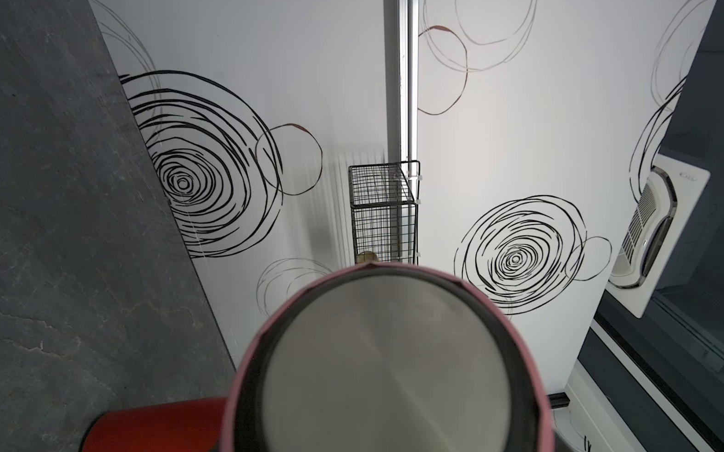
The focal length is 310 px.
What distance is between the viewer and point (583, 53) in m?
0.504

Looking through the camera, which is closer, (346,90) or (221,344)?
(346,90)

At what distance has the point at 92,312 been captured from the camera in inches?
14.89

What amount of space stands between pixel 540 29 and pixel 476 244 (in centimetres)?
39.2

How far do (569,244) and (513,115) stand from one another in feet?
1.115

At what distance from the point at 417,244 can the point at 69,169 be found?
0.516 m

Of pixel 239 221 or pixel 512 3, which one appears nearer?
pixel 512 3

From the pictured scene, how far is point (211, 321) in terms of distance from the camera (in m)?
0.649

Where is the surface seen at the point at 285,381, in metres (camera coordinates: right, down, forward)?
(-0.016, 0.032, 0.069)

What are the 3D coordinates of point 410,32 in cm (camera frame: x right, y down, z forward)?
(7.5, -27.4, 45.8)

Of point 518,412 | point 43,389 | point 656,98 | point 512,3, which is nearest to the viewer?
point 518,412

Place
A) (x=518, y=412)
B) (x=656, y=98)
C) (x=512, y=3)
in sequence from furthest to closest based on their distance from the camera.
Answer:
1. (x=656, y=98)
2. (x=512, y=3)
3. (x=518, y=412)

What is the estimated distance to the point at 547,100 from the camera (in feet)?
1.757

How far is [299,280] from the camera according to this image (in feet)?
2.261

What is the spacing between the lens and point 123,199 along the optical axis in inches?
17.41

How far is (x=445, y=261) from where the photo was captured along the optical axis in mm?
682

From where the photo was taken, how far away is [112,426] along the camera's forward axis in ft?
1.179

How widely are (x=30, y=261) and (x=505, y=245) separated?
2.404 ft

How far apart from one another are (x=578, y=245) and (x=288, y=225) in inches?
25.99

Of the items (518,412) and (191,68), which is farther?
(191,68)

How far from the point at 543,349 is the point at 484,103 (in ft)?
2.279

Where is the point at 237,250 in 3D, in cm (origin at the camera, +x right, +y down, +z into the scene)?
(-24.6, 4.5, 64.3)

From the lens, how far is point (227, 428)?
6.7 cm
